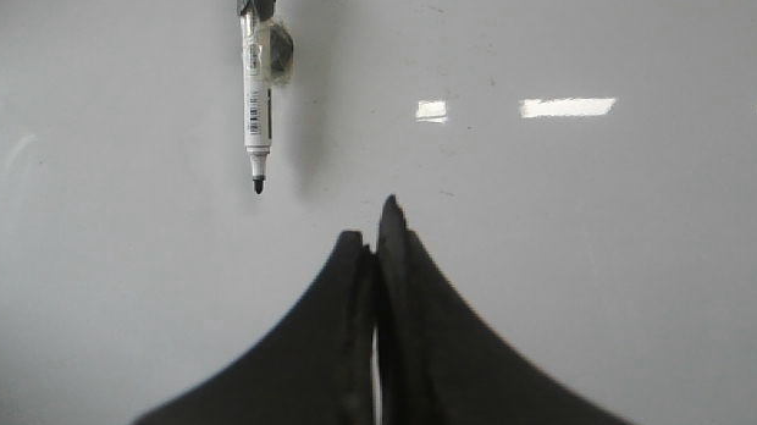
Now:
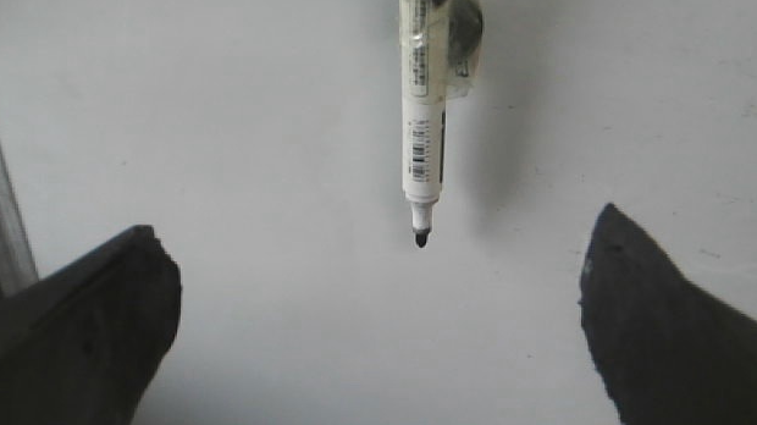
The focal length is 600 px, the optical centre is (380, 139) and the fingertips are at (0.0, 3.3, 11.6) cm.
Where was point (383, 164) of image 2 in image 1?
[233, 146]
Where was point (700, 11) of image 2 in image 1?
[411, 40]
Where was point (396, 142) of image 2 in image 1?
[240, 129]
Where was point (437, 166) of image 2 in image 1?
[266, 125]
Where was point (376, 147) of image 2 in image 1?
[228, 134]
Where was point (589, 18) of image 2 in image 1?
[354, 47]
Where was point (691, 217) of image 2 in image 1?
[431, 168]
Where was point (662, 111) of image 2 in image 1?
[402, 99]
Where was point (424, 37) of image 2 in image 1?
[254, 38]
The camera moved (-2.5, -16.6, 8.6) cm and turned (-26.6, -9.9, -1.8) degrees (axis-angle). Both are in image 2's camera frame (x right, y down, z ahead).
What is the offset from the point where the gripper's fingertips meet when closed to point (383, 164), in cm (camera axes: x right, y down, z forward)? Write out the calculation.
In image 1: (233, 146)
Lens distortion: small
Without the rotation = (233, 146) rotated by (26.6, 9.9, 1.8) degrees = (336, -153)
Shift in y = -153 - 164 = -317 px
Pixels from centre = -153 - 139 = -292 px
Depth = (focal length · move down - pixels from centre · move ahead) / shift = (600 · (-16.6) - (-292) · 8.6) / (-317) = (-9960 - (-2511.2)) / (-317) = -7448.8 / (-317) = 23.5 cm
Right of the camera = (x - centre x) · depth / focal length = (383 - 380) · 23.5 / 600 = 0.1 cm
Down from the camera = (y - centre y) · depth / focal length = (164 - 139) · 23.5 / 600 = 1.0 cm
Offset = (right, down, depth) - fingertips = (0.1, 1.0, 23.5) - (0.0, 3.3, 11.6) = (0.1, -2.3, 11.9) cm
Would closing now pinch that exact spot? no
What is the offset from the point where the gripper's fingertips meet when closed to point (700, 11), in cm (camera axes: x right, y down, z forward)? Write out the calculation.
In image 1: (411, 40)
Lens distortion: small
Without the rotation = (411, 40) rotated by (26.6, 9.9, 1.8) degrees = (547, -302)
Shift in y = -302 - 11 = -313 px
Pixels from centre = -302 - 139 = -441 px
Depth = (focal length · move down - pixels from centre · move ahead) / shift = (600 · (-16.6) - (-441) · 8.6) / (-313) = (-9960 - (-3792.6)) / (-313) = -6167.4 / (-313) = 19.7 cm
Right of the camera = (x - centre x) · depth / focal length = (700 - 380) · 19.7 / 600 = 10.5 cm
Down from the camera = (y - centre y) · depth / focal length = (11 - 139) · 19.7 / 600 = -4.2 cm
Offset = (right, down, depth) - fingertips = (10.5, -4.2, 19.7) - (0.0, 3.3, 11.6) = (10.5, -7.5, 8.1) cm
Would closing now pinch that exact spot? no
